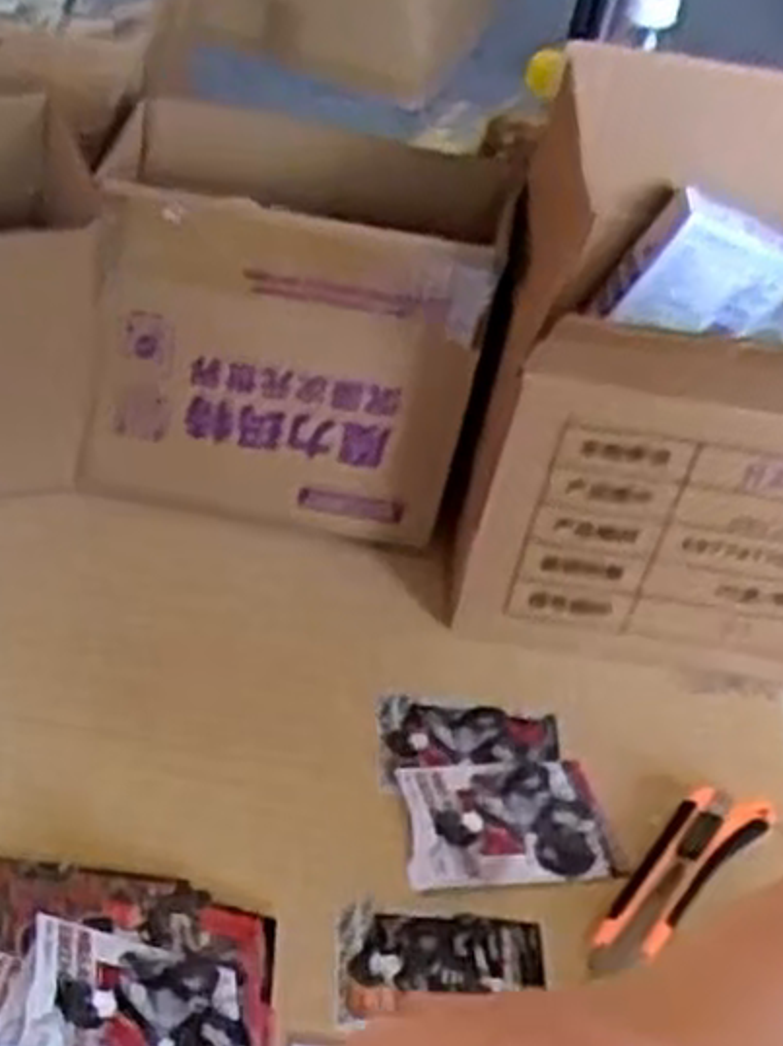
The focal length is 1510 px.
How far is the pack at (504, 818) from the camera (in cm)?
75.8
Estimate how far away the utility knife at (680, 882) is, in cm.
74.0
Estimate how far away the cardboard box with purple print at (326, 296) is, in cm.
87.5
